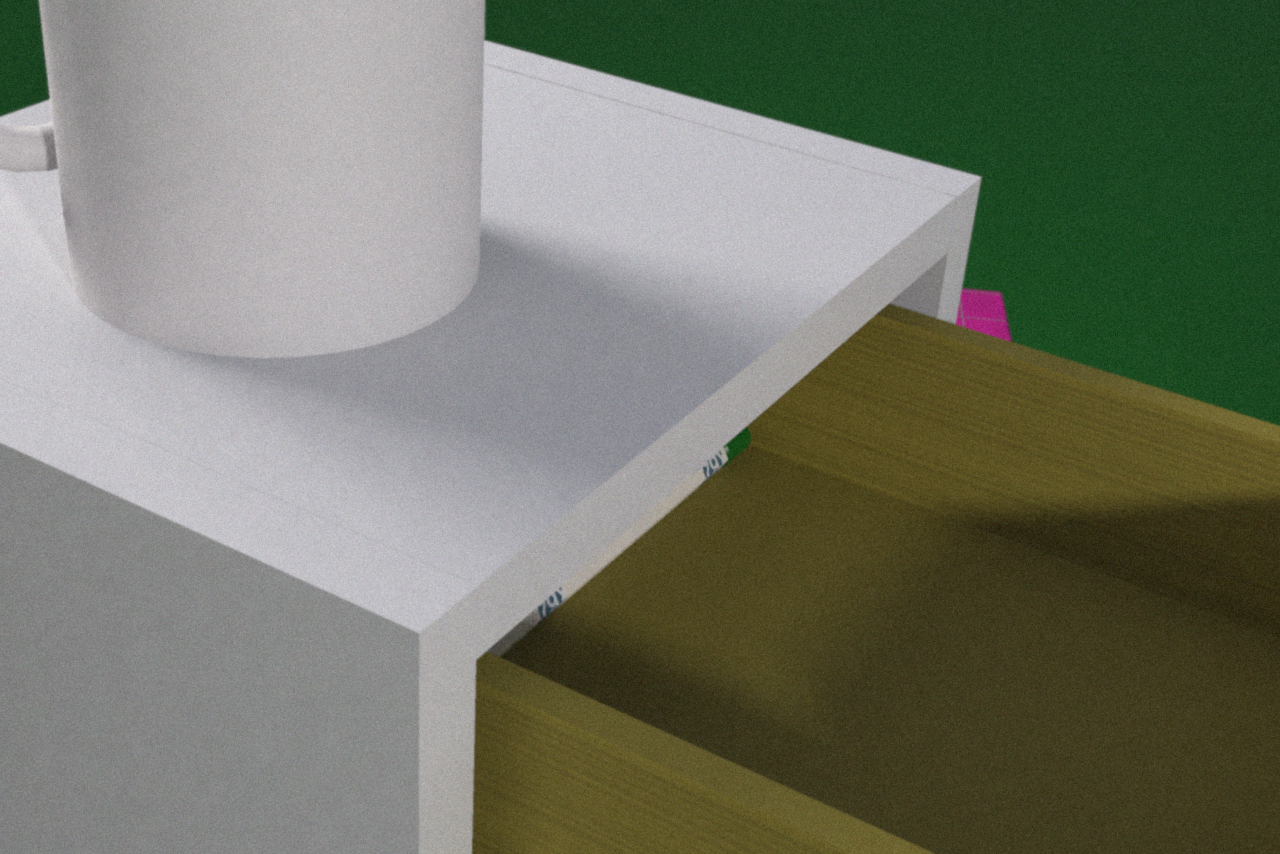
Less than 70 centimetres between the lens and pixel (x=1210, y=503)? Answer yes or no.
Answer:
Yes.
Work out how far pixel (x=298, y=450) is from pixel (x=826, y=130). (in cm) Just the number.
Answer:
359.1
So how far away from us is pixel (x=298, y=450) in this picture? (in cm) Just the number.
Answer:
33.1
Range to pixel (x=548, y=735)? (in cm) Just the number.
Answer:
31.9
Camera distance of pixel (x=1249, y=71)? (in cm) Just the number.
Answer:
435.9
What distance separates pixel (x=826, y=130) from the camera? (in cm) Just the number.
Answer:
383.3
